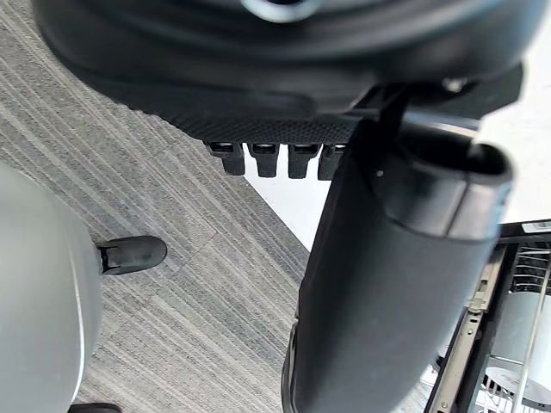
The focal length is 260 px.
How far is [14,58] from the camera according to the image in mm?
448

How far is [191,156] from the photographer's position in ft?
1.912

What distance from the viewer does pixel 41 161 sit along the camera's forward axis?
461 mm

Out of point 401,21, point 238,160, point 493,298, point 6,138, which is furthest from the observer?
point 6,138

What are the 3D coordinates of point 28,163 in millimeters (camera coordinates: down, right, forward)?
(-100, -465, 452)

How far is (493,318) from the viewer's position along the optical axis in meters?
0.295

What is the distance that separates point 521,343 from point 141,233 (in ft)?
2.058

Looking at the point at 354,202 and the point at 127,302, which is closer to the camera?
the point at 354,202

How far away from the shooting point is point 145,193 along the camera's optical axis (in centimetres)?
53.7

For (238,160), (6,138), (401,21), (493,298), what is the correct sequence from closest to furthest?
1. (401,21)
2. (238,160)
3. (493,298)
4. (6,138)

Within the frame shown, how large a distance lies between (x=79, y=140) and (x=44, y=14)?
59.1 centimetres

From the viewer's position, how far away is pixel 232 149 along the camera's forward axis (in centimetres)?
11.6

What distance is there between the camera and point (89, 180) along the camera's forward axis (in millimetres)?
493

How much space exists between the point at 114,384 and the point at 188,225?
0.336m

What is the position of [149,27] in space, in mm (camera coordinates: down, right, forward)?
(-28, -20, 37)

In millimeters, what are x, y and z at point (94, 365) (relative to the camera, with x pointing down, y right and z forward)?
(279, -368, 482)

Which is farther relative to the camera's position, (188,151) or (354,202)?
(188,151)

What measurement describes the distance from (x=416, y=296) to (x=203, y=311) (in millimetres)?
600

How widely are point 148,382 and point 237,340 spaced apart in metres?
0.189

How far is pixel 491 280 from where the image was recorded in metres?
0.326

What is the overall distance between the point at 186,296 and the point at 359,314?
0.583m

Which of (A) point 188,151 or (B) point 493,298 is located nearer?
(B) point 493,298

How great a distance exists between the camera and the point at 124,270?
496mm
